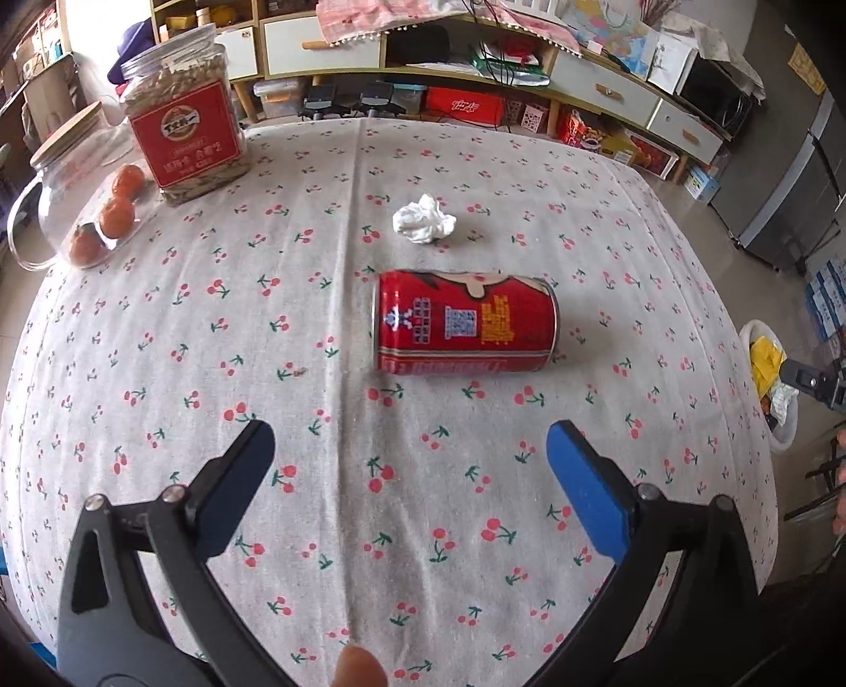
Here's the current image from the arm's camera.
> Which is closer to the camera if you compare the white tissue at <421, 223> and the cherry-print cloth?
A: the white tissue
B: the cherry-print cloth
B
> How wide is the red drink can, so I know how far to open the claw?
A: 20.8 cm
B: 4.6 cm
C: 9.8 cm
B
> Is the red drink can or the red label at <183, 137> the nearer one?
A: the red drink can
B: the red label
A
